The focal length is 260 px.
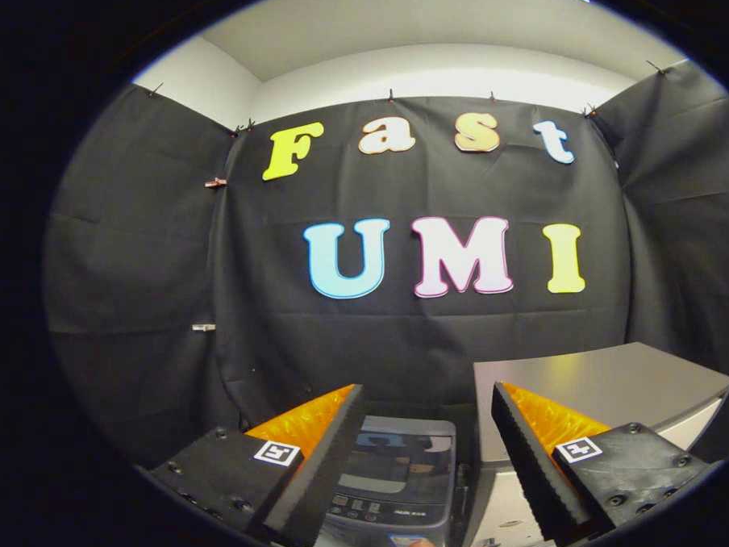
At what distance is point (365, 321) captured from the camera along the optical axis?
0.919 meters

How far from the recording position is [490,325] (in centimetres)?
82.6

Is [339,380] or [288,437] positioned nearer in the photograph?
[288,437]

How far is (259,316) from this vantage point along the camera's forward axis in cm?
101.4

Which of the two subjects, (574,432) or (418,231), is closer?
(574,432)

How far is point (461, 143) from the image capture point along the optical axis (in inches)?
36.34

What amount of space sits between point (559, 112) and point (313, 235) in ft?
4.559

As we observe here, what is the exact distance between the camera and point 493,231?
863mm

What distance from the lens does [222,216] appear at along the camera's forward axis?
43.89 inches

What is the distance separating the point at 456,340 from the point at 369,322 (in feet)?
1.020

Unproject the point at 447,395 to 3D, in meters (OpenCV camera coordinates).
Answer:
(0.274, 0.505, 0.820)

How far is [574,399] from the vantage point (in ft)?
0.727

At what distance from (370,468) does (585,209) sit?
121.1 cm

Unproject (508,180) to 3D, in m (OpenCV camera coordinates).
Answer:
(0.539, -0.435, 0.867)

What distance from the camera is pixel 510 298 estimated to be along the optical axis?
823 millimetres

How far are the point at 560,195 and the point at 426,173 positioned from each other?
1.842ft

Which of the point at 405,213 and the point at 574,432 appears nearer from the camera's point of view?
the point at 574,432
